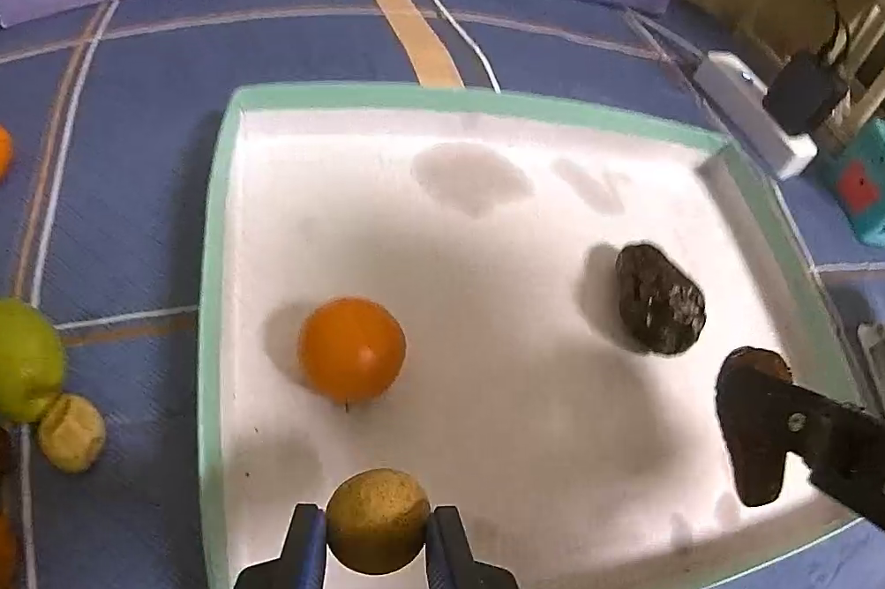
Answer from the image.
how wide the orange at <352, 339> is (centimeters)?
I'd put it at 3.5 centimeters.
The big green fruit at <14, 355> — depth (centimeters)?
Roughly 15.4 centimeters.
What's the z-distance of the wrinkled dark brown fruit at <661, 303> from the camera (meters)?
Estimated at 0.192 meters.
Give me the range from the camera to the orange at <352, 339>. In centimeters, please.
It's 17.0 centimeters away.
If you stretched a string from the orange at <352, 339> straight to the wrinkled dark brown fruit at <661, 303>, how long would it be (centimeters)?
Estimated: 12.5 centimeters.
